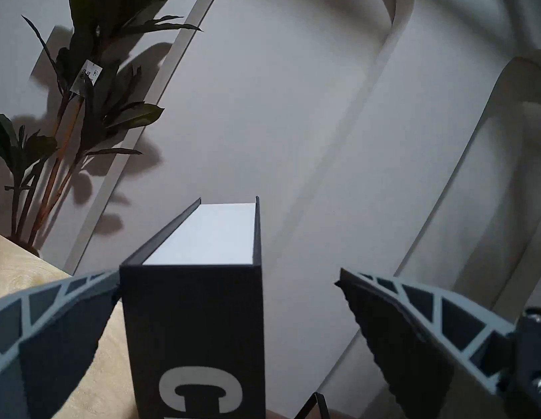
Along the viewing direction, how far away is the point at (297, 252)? 1.41 meters
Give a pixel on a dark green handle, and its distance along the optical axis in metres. I don't see the dark green handle anywhere in the frame.
